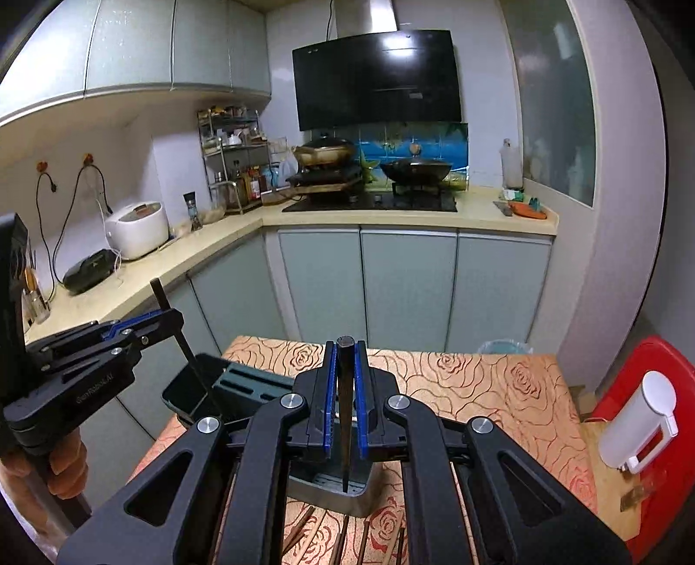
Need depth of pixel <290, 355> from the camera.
In camera coordinates, pixel <290, 355> has a depth of 49 centimetres.

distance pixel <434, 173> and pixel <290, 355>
The vector from pixel <434, 173> to pixel <290, 355> has a length of 91 centimetres.

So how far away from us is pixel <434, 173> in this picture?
The camera is separated from pixel <434, 173> by 99 centimetres.

